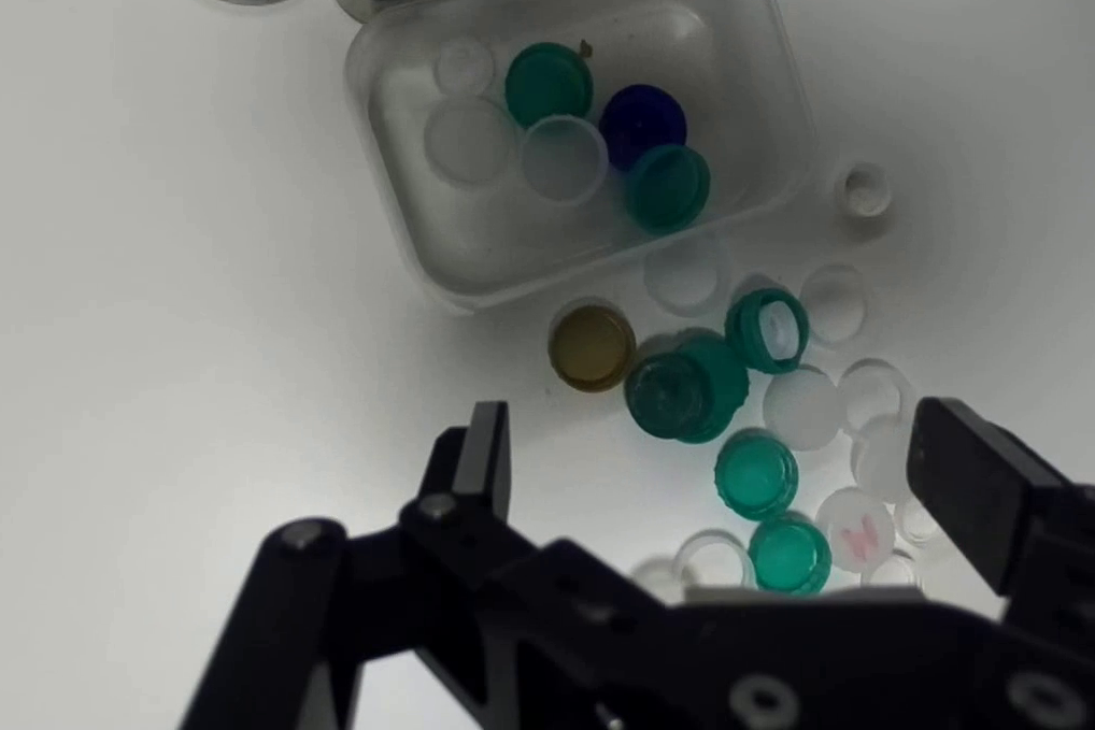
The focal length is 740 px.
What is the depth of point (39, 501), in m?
0.298
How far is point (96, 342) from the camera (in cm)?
30.2
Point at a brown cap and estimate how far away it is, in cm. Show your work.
Location: (593, 347)
Edges: (558, 377), (625, 318)
Span in the image = √((625 − 558)² + (377 − 318)²) = 89 px
Physical span ≈ 4.2 cm
Depth = focal length × physical span ÷ span in the image = 740 × 4.2 ÷ 89 = 34.9 cm
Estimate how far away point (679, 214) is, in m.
0.341
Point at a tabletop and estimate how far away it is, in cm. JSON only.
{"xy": [160, 386], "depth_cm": 30.7}
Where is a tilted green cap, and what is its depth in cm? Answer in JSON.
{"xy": [778, 328], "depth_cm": 34.5}
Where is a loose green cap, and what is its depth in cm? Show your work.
Location: (756, 475)
Edges: (724, 444), (787, 506)
Span in the image = √((787 − 724)² + (506 − 444)²) = 88 px
Physical span ≈ 4.3 cm
Depth = focal length × physical span ÷ span in the image = 740 × 4.3 ÷ 88 = 36.2 cm
